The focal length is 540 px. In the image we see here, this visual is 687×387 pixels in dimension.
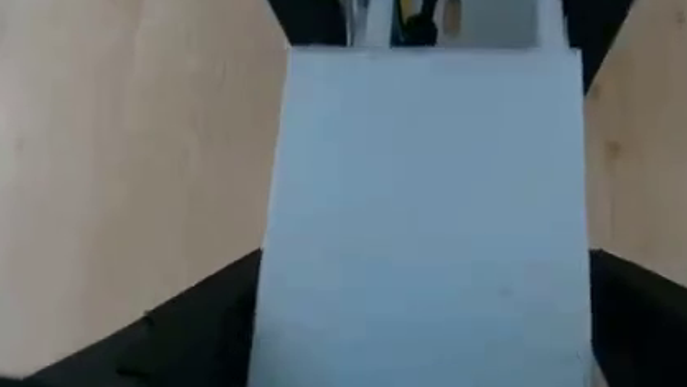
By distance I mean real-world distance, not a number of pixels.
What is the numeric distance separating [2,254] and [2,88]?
2.09 inches

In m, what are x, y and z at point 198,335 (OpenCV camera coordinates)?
(-0.018, 0.018, 0.070)

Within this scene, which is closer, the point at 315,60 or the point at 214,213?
the point at 315,60

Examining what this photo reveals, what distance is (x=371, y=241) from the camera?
8.4 cm

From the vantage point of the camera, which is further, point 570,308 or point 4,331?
point 4,331

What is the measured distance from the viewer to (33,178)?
0.16 meters

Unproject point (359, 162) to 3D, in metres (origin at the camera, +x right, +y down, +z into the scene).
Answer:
(0.003, -0.005, 0.088)

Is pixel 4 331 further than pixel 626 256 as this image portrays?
Yes

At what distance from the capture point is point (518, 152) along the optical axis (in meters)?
0.09

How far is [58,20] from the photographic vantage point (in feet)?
0.58

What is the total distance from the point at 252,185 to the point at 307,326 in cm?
7.2

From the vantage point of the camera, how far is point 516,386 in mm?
76

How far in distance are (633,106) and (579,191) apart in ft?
0.23

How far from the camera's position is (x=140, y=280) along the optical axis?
5.68 inches

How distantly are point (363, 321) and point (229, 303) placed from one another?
0.02m

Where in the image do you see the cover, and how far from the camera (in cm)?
(425, 254), 8.3 cm

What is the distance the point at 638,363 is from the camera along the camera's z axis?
84mm

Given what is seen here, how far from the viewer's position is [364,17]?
0.10 m
